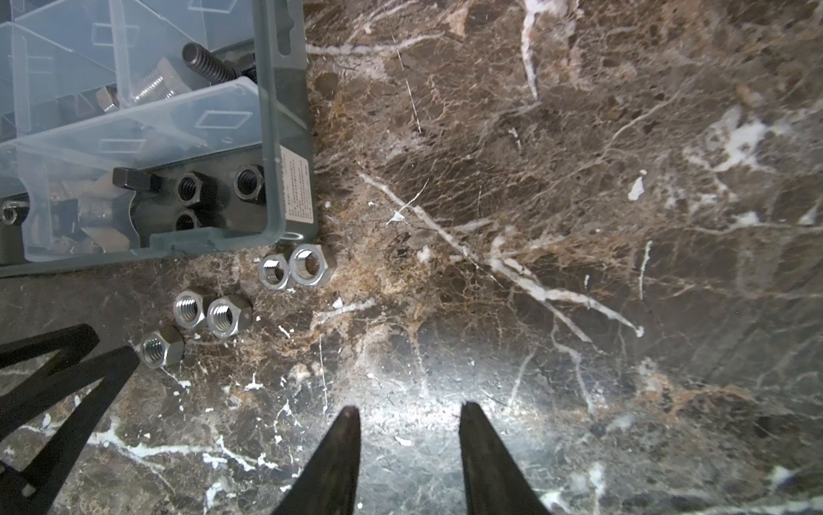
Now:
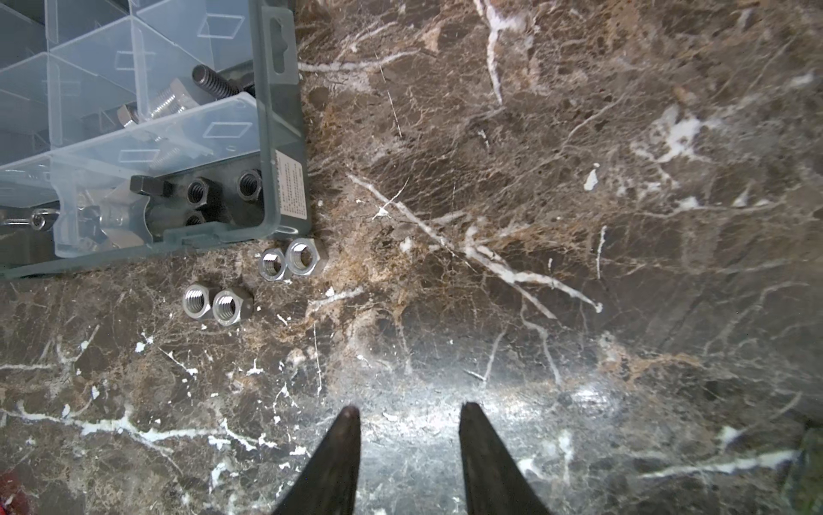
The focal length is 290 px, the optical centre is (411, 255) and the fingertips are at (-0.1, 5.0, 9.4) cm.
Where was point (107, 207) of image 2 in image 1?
[86, 202]
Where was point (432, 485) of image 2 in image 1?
[448, 514]
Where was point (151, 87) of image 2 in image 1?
[133, 67]
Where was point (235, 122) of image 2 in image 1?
[233, 111]
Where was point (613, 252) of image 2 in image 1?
[658, 271]
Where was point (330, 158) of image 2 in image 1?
[339, 153]
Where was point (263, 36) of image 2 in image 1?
[266, 11]
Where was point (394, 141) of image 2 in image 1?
[412, 137]
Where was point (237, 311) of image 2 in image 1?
[235, 322]
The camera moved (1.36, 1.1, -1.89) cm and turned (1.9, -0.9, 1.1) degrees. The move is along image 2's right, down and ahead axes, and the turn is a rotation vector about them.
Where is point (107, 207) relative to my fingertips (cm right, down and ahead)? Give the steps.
Match in image 1: (86, 202)
Lens distortion: small
Corrected for the turn = (86, 202) rotated by (-1.9, 0.9, -1.1) degrees = (97, 219)
Shift in y = 219 − 207 = 12 px
Pixels from centre = 219 − 255 = -36 px
Depth = (focal length × move down − pixels from centre × move ahead) ÷ shift = (290 × 1.1 − (-36) × (-1.89)) ÷ 12 = (319 − 68.04) ÷ 12 = 250.96 ÷ 12 = 20.9 cm
Right of the camera ≈ -22.1 cm
Down from the camera ≈ -3.2 cm
From the fingertips = (right, down, depth) − fingertips = (-22.1, -3.2, 20.9) − (-0.1, 5.0, 9.4) = (-22.0, -8.2, 11.5) cm
Between the fingers? no
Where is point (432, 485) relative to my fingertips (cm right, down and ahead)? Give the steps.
Match in image 1: (448, 514)
Lens distortion: small
Corrected for the turn = (448, 514) rotated by (-1.9, 0.9, -1.1) degrees = (459, 532)
Shift in y = 532 − 485 = 47 px
Pixels from centre = 532 − 255 = 277 px
Depth = (focal length × move down − pixels from centre × move ahead) ÷ shift = (290 × 1.1 − 277 × (-1.89)) ÷ 47 = (319 − (-523.53)) ÷ 47 = 842.53 ÷ 47 = 17.9 cm
Right of the camera ≈ 1.3 cm
Down from the camera ≈ 13.3 cm
From the fingertips = (right, down, depth) − fingertips = (1.3, 13.3, 17.9) − (-0.1, 5.0, 9.4) = (1.4, 8.3, 8.5) cm
Between the fingers? no
